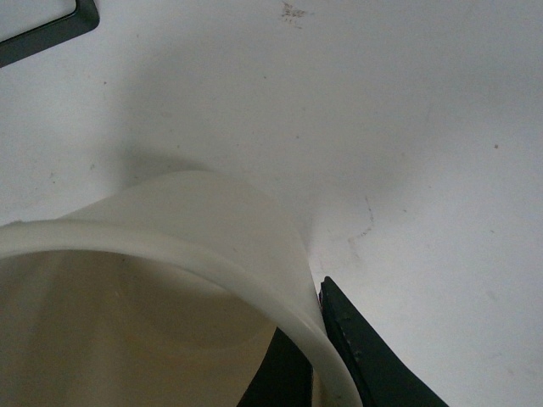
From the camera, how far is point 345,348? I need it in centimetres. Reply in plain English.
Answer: Point 345,348 has a depth from the camera of 7.1 centimeters.
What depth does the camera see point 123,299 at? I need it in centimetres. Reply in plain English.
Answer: From the lens, point 123,299 is about 14.6 centimeters away.
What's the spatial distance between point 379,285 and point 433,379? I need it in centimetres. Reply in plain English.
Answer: The straight-line distance between point 379,285 and point 433,379 is 5.4 centimeters.
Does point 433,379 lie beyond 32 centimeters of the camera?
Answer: no
